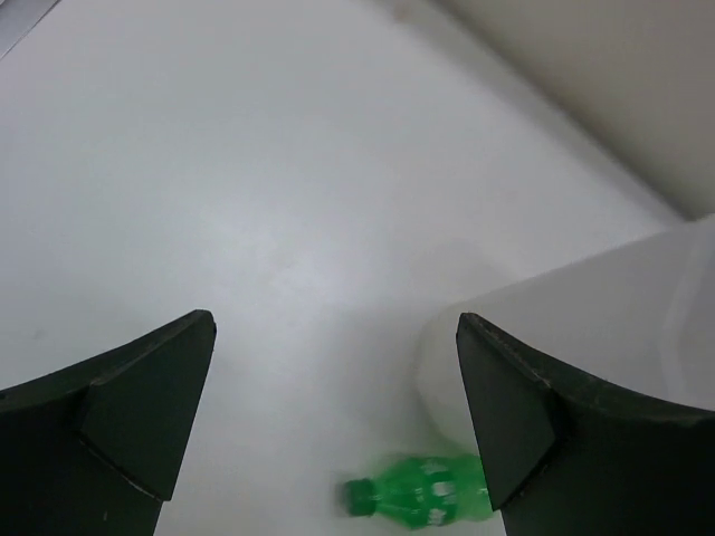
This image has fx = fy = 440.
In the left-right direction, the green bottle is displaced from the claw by 7 centimetres to the right.
